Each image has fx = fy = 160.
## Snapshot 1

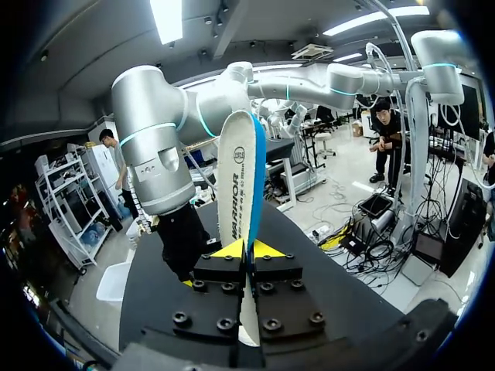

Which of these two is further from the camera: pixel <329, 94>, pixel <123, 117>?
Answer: pixel <329, 94>
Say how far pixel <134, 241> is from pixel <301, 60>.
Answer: 6.618 m
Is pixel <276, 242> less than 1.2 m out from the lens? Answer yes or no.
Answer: yes
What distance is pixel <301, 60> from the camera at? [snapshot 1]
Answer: 4.422 m
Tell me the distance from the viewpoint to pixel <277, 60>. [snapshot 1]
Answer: 4.171 m
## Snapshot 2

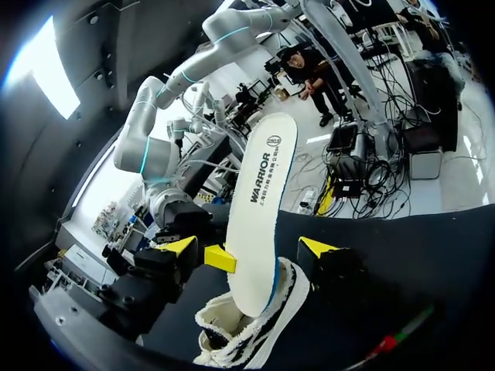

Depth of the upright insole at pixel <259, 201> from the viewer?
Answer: 0.154 m
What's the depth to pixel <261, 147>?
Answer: 0.169 m
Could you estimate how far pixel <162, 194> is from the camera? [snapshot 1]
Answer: 0.201 m
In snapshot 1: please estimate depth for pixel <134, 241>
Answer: 1.461 m
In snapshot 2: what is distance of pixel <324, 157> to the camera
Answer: 1.514 m
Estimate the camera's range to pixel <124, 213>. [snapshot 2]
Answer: 3.604 m
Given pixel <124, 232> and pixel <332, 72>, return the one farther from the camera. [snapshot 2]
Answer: pixel <124, 232>
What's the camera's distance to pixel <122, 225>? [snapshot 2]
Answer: 3.530 m
